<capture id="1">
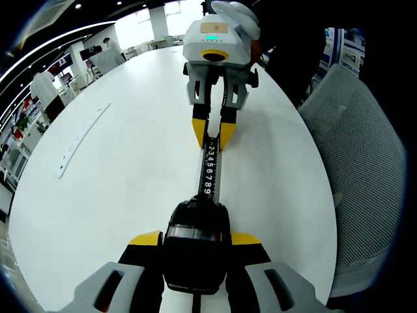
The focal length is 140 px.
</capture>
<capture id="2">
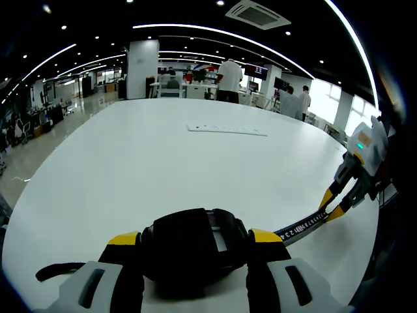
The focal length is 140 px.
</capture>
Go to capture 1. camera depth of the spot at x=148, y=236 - 86 millimetres.
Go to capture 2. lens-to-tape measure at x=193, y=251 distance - 64 millimetres.
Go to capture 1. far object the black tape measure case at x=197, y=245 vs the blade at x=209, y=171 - The blade.
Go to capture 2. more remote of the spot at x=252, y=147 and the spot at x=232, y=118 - The spot at x=232, y=118.
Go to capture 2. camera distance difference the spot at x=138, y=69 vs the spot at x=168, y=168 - 3577 millimetres.
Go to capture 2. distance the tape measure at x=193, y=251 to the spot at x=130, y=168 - 215 millimetres.
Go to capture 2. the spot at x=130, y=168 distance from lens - 235 millimetres.
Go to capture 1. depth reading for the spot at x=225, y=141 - 204 millimetres.
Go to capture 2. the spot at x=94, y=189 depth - 179 millimetres.
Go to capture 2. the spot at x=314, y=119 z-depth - 3494 millimetres.
